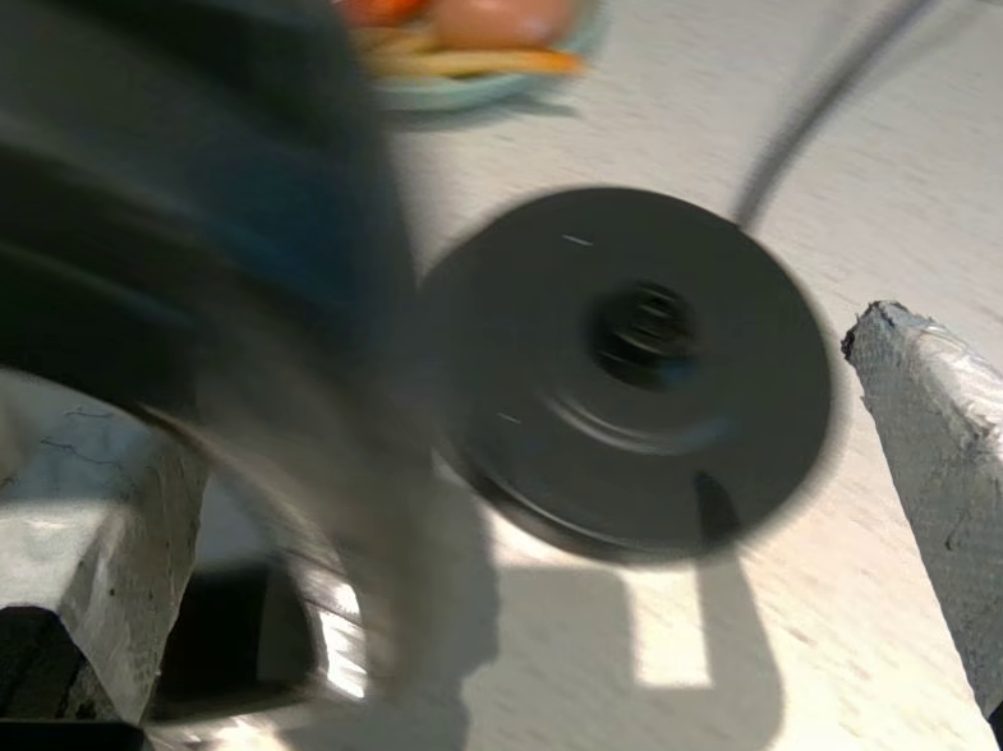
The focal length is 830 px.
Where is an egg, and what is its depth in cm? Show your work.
Position in the image: (501, 8)
Edges: (432, 4), (573, 4)
Size in pixels = 573 − 432 = 141 px
Actual size ≈ 5.7 cm
Distance = focal length × actual size / size in pixels = 830 × 5.7 / 141 = 33.6 cm
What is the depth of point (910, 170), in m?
0.354
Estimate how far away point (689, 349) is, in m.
0.266
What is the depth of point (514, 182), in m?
0.323
